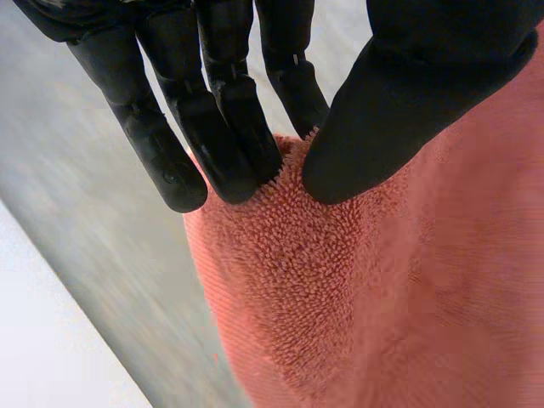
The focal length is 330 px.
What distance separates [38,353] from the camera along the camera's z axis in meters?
0.520

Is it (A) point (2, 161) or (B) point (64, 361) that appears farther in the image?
(A) point (2, 161)

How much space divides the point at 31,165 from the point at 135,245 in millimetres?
250

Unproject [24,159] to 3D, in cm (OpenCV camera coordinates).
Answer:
(-46.4, -8.9, 61.8)

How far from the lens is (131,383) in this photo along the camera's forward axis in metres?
0.557

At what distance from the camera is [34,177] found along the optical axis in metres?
0.616

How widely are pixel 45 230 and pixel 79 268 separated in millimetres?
95

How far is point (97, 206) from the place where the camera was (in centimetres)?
61.3

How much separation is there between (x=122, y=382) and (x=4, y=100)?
0.559 m

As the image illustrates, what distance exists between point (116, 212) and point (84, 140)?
0.151m

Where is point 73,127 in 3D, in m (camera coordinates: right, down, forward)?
(-0.378, -0.151, 0.628)

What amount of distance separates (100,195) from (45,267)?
15.8 centimetres

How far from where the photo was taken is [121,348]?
22.59 inches

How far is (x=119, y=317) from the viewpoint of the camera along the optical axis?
0.584 metres

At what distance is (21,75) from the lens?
63.2cm

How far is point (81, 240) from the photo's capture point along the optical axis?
0.606m

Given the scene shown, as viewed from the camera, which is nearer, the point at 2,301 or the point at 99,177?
the point at 2,301

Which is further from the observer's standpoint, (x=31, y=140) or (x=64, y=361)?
(x=31, y=140)

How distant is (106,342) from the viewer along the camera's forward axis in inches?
22.70

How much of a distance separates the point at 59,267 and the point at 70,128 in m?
0.259

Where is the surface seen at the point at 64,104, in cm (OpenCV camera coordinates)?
(-39.8, -19.4, 63.1)
